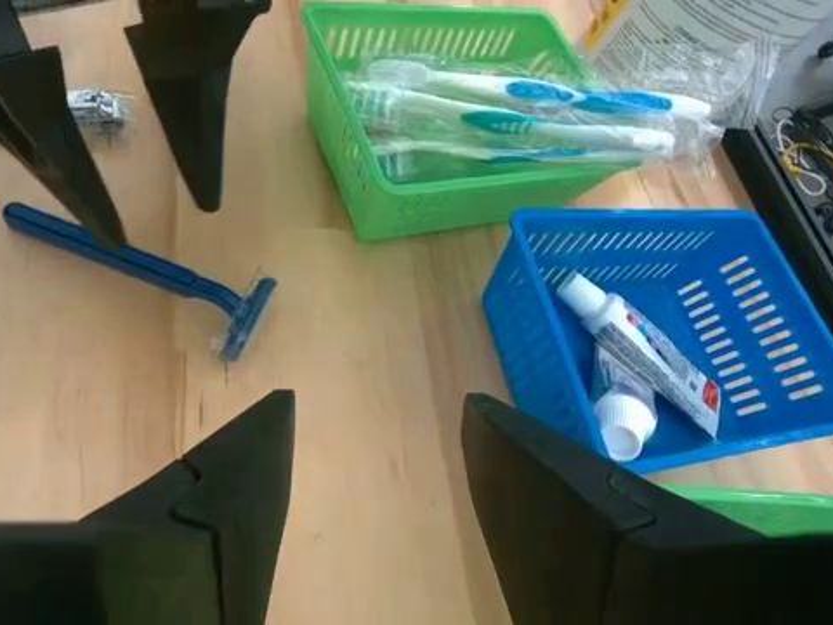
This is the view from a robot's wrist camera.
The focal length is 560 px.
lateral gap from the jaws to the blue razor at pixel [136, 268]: Left by 92mm
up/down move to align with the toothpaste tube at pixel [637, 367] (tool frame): Down by 65mm
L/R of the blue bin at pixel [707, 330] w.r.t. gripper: Right
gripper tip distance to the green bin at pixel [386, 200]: 140mm
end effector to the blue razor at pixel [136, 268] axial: 123mm
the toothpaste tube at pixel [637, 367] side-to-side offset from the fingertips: Right by 137mm
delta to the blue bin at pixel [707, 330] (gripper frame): Right by 188mm, down by 58mm, forward by 184mm
